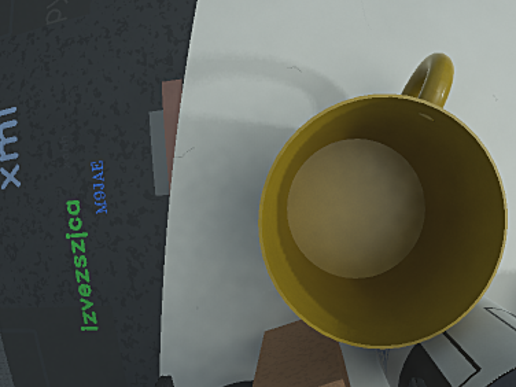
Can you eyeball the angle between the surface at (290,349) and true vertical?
Approx. 0°
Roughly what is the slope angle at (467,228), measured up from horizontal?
Approx. 86°
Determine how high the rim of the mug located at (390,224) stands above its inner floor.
Approx. 7.8 cm
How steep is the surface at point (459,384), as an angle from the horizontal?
Approx. 90°
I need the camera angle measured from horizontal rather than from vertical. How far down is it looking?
Approx. 84°
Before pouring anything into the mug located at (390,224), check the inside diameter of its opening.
Approx. 8.2 cm
